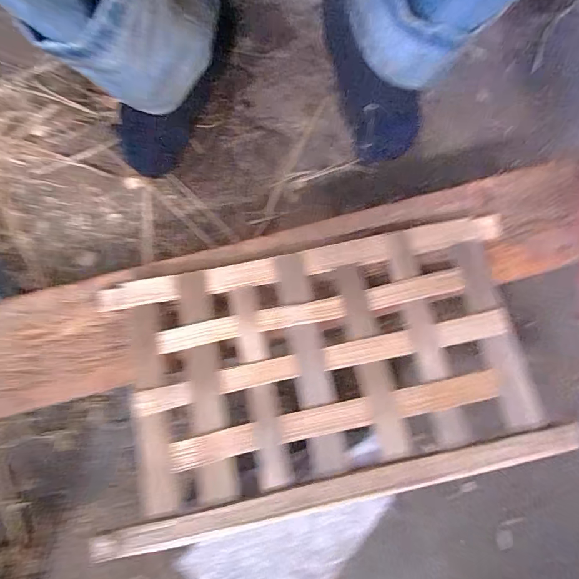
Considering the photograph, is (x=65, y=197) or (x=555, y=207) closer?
(x=555, y=207)

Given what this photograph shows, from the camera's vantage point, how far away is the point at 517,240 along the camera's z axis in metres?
0.372

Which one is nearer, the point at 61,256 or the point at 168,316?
the point at 168,316

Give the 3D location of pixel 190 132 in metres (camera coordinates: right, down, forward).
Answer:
(-0.116, -0.185, 0.440)

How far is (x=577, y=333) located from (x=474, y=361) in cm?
17.4

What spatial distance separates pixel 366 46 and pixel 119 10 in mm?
204

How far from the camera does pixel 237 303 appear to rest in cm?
35.1

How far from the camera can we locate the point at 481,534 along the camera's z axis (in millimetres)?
363

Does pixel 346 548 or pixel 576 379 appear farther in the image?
pixel 576 379

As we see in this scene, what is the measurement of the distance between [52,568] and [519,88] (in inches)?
29.52

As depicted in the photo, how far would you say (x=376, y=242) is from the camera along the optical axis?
1.216 feet

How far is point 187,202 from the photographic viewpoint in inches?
17.09

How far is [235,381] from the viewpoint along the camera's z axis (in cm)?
33.3

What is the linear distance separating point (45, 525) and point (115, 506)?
0.069m

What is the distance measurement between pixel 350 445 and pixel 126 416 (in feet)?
0.794

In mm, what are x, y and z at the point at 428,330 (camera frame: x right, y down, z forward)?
(134, 40, 348)

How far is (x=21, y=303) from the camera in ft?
1.191

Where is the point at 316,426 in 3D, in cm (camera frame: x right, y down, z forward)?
(2.5, 12.4, 32.5)

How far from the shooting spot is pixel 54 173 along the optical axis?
0.440m

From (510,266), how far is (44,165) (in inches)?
20.90

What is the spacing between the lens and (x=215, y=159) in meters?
0.441
